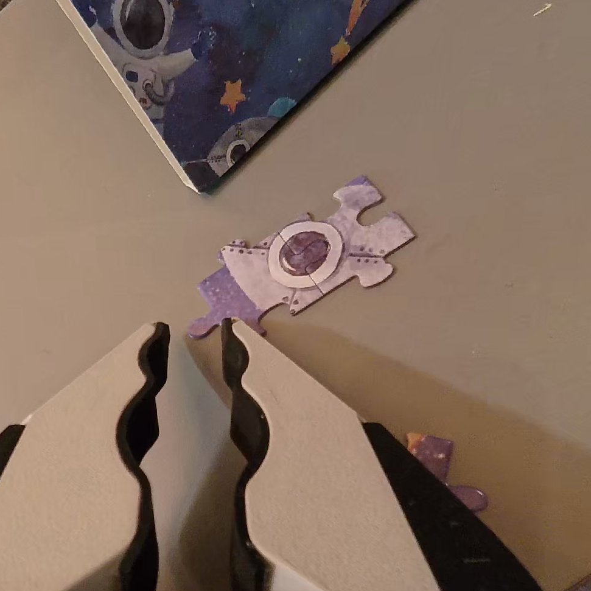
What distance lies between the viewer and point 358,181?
0.555ft

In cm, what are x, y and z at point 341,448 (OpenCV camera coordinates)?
(0.8, 2.9, 9.1)

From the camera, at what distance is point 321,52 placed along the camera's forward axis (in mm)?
177

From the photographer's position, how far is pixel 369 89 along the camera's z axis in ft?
0.60

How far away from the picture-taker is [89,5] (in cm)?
12.9

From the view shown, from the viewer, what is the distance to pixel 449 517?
7.8 cm

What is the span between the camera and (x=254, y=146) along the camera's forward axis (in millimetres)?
180

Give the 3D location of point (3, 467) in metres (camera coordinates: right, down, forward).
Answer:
(-0.051, 0.030, 0.073)

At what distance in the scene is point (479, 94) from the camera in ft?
0.57

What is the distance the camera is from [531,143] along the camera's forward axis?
0.17 meters

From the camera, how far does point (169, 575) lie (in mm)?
126
